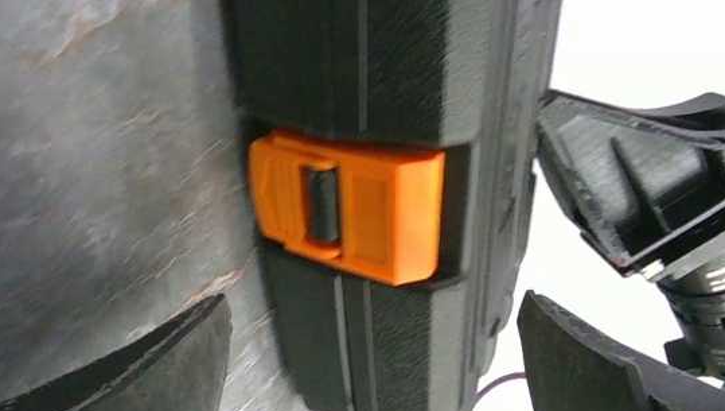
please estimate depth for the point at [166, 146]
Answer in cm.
14.3
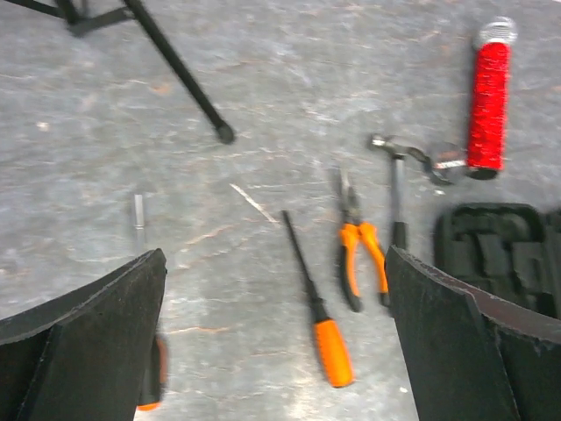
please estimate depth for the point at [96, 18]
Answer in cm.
38.0
